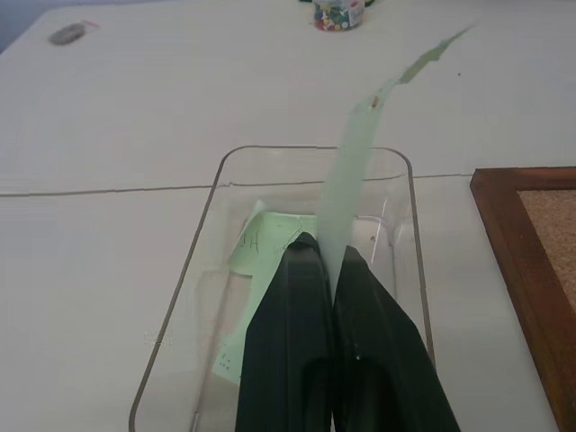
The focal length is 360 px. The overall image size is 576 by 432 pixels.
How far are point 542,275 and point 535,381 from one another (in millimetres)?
53

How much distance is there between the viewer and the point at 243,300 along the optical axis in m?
0.194

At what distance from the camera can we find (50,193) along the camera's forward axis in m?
0.265

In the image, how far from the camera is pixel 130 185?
0.862 ft

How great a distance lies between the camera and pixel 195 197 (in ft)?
0.812

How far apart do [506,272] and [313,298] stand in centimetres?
16.8

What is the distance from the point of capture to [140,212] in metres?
0.243

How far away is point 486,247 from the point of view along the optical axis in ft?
0.685

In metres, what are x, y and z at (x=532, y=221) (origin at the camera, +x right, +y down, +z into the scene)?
(0.141, 0.002, 0.206)

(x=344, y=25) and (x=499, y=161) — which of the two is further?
(x=344, y=25)

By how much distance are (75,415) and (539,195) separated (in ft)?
0.924

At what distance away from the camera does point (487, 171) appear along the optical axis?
9.17 inches

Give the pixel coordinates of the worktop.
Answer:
[135,116]

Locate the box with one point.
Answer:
[410, 225]

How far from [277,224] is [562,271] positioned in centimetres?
15.7

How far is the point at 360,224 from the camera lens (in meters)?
0.227

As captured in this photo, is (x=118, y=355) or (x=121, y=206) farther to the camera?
(x=121, y=206)

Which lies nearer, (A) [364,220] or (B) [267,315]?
(B) [267,315]

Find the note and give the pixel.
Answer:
[360, 171]

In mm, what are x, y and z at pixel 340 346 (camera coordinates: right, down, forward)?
(9, 23, 62)
